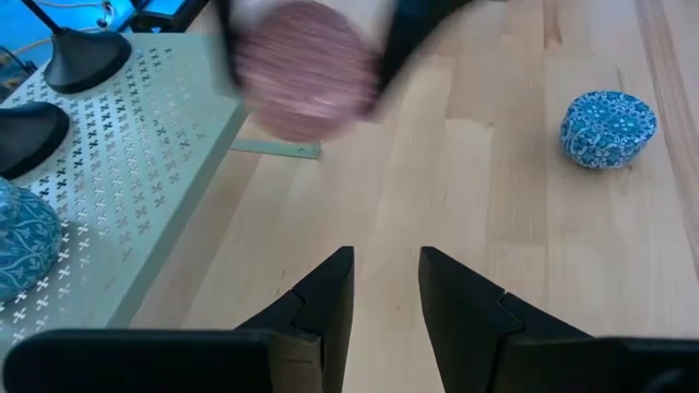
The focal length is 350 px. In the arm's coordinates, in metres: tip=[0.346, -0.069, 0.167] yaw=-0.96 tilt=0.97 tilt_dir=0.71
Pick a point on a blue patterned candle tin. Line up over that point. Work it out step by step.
Blue patterned candle tin: at (609, 121)
Where the gripper would land: (406, 368)
Gap right in the image ≈ 0.183 m
Gap up in the image ≈ 0.169 m
Image right, in the arm's axes = (cos(yaw), sin(yaw)) = (cos(-0.96), sin(-0.96)) = (0.574, -0.819)
Image up, in the arm's axes = (-sin(yaw), cos(yaw)) = (0.819, 0.574)
Move = gap right · image right + gap up · image up = 0.183 · (0.574, -0.819) + 0.169 · (0.819, 0.574) = (0.243, -0.053) m
New position = tip + move = (0.346, -0.069) + (0.243, -0.053) = (0.589, -0.122) m
Length of the move = √(0.243² + (-0.053)²) = 0.249 m
Already lined up (within 0.02 m)? 0.249 ≥ 0.02, so no
